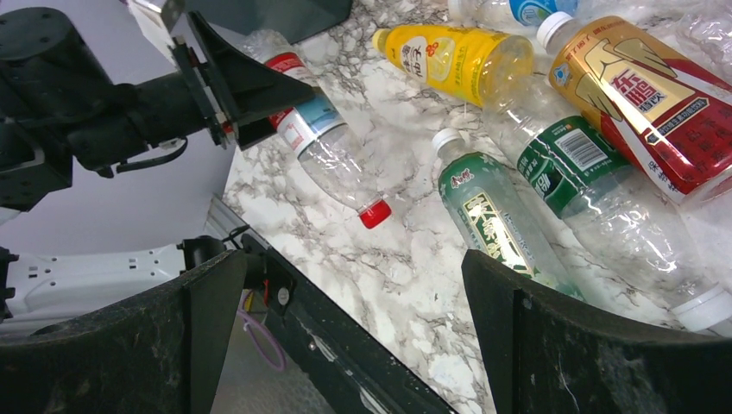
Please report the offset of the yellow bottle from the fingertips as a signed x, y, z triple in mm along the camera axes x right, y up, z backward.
95, 154, -188
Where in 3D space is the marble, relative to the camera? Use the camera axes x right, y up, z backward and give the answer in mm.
21, -76, -474
